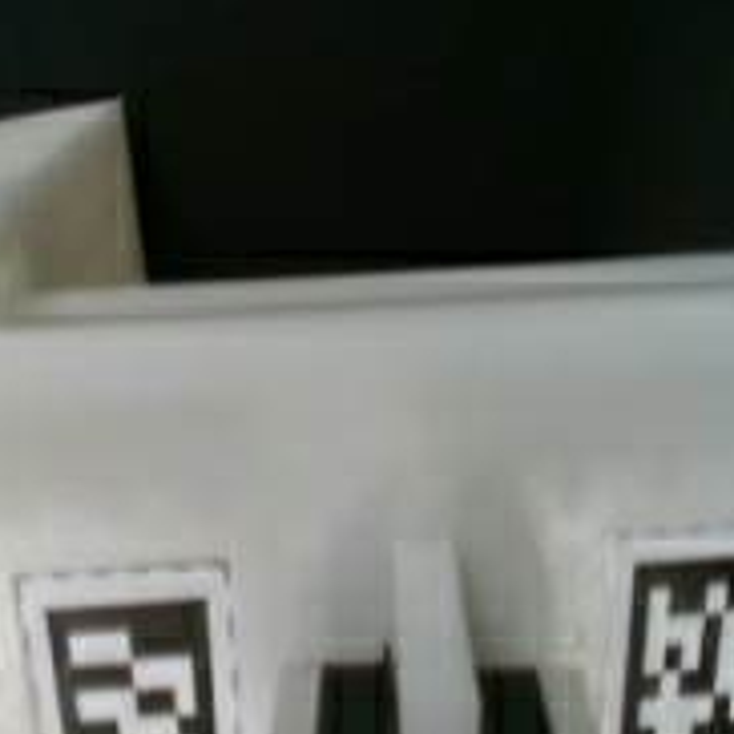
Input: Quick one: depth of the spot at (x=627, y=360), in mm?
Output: 99 mm
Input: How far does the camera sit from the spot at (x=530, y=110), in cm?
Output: 12.6 cm
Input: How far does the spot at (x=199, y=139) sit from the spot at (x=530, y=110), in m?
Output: 0.065 m
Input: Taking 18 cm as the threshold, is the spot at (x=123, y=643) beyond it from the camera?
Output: nope
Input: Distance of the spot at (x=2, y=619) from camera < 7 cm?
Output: nope
